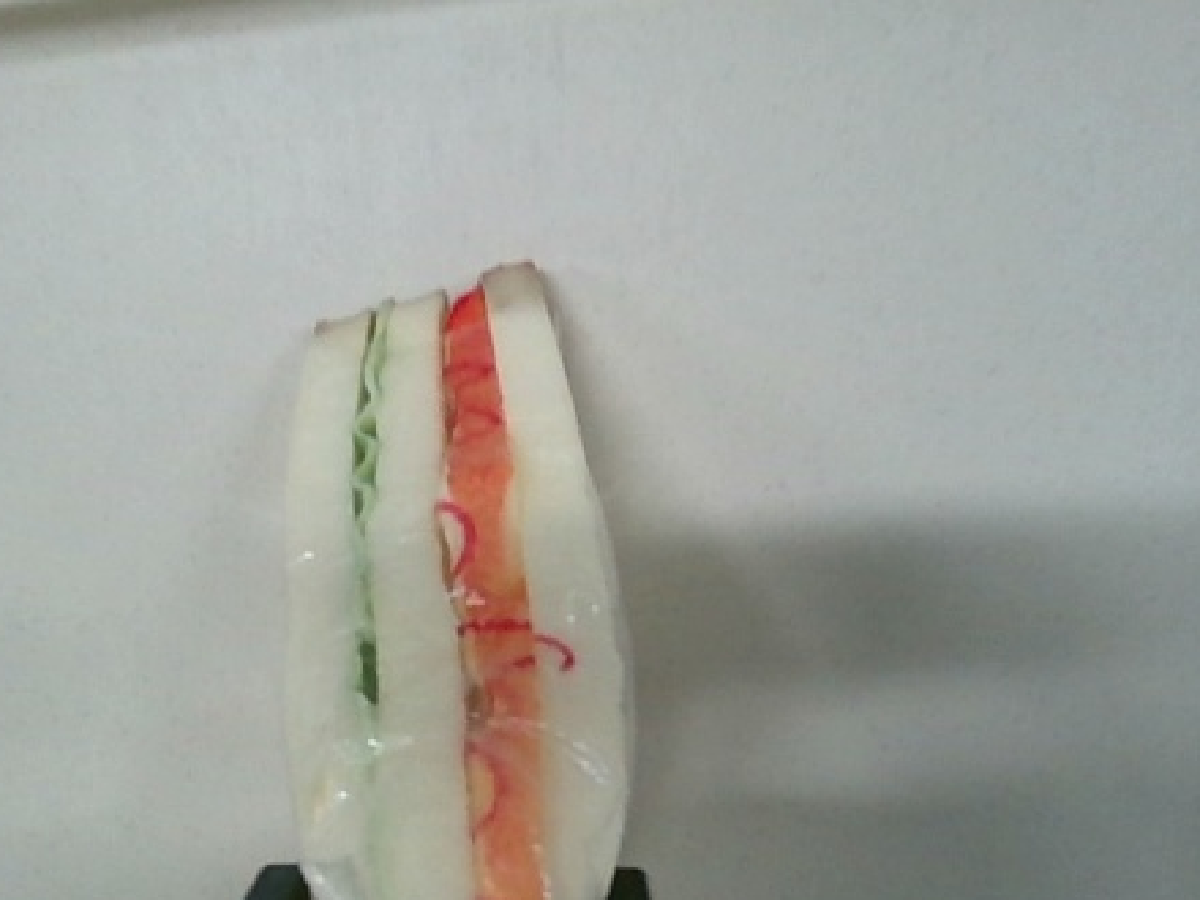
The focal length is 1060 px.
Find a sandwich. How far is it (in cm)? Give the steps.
Pixel: (454, 702)
Opposite edges: (287, 748), (630, 729)
Size in pixels = √((630 - 287)² + (748 - 729)²) = 344 px
Physical size ≈ 4.7 cm
Depth = focal length × physical size / size in pixels = 1060 × 4.7 / 344 = 14.5 cm
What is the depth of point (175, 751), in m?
0.23
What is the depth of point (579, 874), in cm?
13.7
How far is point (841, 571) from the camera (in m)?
0.21
